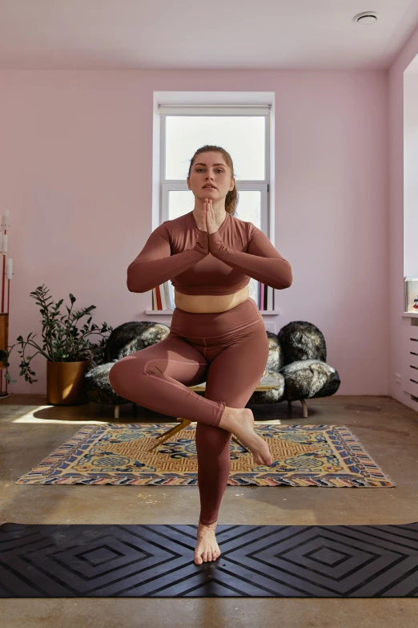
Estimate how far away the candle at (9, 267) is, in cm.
541.8
